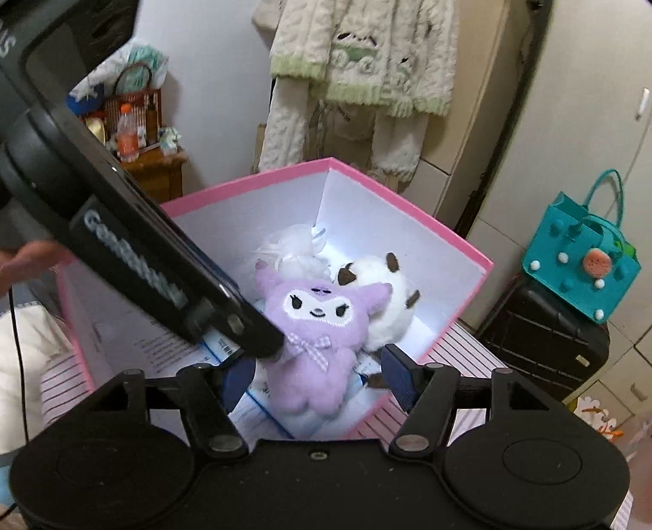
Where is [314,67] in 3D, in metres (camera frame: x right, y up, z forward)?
(-0.024, 0.447, 0.615)

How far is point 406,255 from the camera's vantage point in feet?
1.03

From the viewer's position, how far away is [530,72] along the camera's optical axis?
604mm

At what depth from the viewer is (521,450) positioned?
4.8 cm

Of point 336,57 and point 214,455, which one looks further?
point 336,57

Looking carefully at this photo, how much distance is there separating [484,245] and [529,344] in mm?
353

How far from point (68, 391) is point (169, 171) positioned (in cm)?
79.7

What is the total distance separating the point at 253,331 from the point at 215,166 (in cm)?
138.5

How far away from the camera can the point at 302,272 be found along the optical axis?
0.950ft

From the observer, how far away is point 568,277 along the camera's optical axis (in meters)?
0.60

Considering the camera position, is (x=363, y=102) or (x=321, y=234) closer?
(x=321, y=234)

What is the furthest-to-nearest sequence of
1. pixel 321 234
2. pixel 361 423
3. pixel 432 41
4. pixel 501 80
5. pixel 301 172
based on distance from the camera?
pixel 501 80, pixel 432 41, pixel 321 234, pixel 301 172, pixel 361 423

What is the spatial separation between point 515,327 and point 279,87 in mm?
858

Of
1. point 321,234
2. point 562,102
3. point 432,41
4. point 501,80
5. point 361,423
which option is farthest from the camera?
point 501,80

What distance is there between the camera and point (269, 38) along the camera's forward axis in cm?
105.6

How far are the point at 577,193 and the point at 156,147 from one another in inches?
48.56

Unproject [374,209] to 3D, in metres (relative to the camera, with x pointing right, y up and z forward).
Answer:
(0.050, 0.057, 0.321)

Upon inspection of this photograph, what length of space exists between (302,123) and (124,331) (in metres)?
0.72

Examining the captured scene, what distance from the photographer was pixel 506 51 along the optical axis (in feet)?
2.40

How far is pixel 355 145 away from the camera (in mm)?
1221

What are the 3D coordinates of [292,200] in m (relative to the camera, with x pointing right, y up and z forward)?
(-0.035, 0.068, 0.327)

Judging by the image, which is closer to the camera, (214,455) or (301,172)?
(214,455)

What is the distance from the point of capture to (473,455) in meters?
0.05
